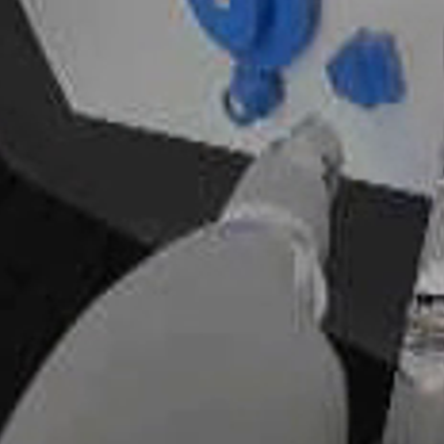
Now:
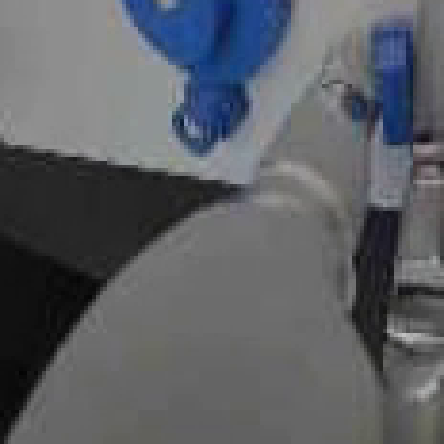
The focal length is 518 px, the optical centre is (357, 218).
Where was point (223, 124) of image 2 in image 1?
[262, 104]
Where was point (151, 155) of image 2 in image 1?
[198, 129]
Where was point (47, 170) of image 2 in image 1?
[109, 137]
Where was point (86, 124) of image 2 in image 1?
[148, 99]
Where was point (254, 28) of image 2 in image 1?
[289, 28]
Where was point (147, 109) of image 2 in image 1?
[200, 87]
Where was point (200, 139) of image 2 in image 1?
[243, 115]
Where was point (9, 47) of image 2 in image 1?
[85, 26]
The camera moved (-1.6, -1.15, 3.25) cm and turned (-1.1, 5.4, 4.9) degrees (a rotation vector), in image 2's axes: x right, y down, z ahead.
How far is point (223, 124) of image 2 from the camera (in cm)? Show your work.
Match in image 1: (262, 104)
Lens distortion: too large to triangulate
Depth by eye ≈ 17.5 cm
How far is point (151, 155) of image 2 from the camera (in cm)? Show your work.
Match in image 1: (198, 129)
Lens distortion: too large to triangulate
Depth by eye ≈ 23.0 cm
